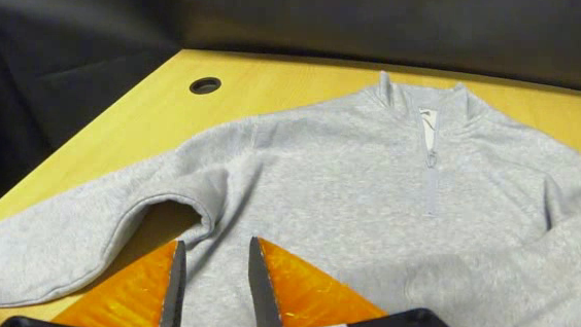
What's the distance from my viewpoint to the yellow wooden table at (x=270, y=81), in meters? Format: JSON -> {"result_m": 0.512}
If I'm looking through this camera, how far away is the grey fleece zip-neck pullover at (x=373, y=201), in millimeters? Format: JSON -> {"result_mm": 352}
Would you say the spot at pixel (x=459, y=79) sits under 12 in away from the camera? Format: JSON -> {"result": false}
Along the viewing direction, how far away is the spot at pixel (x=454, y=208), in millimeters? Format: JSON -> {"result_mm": 329}
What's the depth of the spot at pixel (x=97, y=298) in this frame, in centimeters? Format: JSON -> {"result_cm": 8.8}
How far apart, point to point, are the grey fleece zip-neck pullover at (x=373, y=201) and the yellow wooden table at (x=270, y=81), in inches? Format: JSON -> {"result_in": 11.0}
